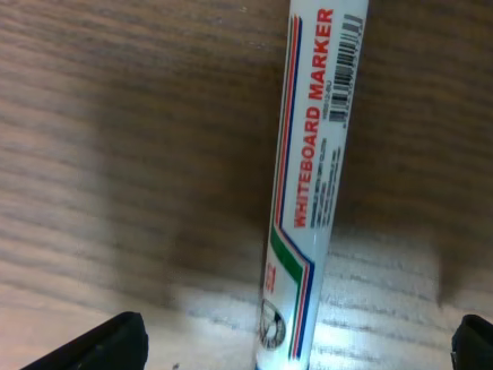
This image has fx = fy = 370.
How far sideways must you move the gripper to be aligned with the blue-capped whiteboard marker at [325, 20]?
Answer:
That's 0.006 metres to the right.
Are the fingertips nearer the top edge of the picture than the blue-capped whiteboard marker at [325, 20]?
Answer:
No.
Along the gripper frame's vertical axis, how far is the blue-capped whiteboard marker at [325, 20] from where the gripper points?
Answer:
You'd move 0.073 metres up.
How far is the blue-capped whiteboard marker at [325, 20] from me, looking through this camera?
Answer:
Around 0.070 metres.
